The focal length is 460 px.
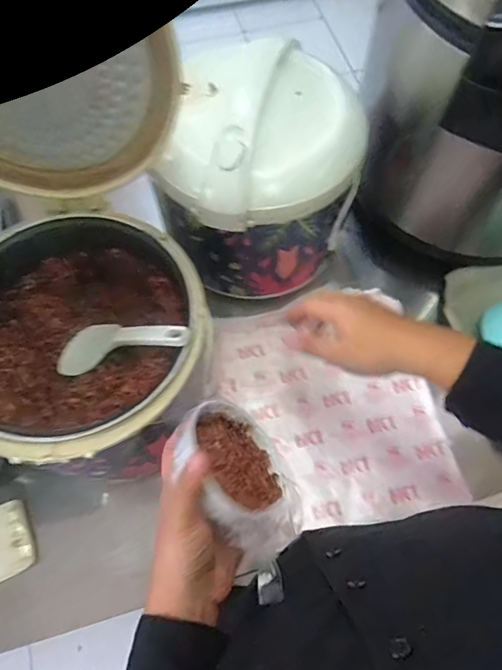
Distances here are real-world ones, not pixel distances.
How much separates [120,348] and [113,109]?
0.731 ft

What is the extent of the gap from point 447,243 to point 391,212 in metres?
0.153

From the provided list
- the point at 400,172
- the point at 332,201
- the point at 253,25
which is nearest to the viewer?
the point at 332,201

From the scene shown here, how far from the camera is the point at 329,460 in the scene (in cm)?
56.4

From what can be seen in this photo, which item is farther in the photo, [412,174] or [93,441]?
[412,174]

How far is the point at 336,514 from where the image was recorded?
0.532 metres

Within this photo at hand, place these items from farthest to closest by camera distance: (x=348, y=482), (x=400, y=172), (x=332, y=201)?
(x=400, y=172), (x=348, y=482), (x=332, y=201)

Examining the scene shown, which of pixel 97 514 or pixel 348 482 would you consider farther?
pixel 97 514

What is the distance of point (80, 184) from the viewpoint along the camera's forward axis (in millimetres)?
472

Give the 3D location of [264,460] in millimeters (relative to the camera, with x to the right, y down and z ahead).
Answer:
(12, 109, 401)

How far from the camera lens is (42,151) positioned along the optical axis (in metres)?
0.443

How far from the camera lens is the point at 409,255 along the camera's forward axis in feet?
2.246

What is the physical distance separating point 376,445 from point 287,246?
10.43 inches

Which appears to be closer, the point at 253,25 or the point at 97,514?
the point at 97,514

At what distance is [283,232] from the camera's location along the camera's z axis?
50.9 cm

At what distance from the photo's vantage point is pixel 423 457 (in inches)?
22.11

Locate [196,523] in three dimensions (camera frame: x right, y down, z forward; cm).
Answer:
(-4.0, 13.7, 33.7)

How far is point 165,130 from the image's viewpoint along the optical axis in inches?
16.49

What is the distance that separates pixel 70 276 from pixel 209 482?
1.065 feet

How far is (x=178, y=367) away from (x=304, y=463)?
23.2 cm

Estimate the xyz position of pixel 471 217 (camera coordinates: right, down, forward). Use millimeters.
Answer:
(327, -174, 687)

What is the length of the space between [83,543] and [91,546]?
0.58 inches

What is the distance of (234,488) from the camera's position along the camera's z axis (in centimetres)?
35.7
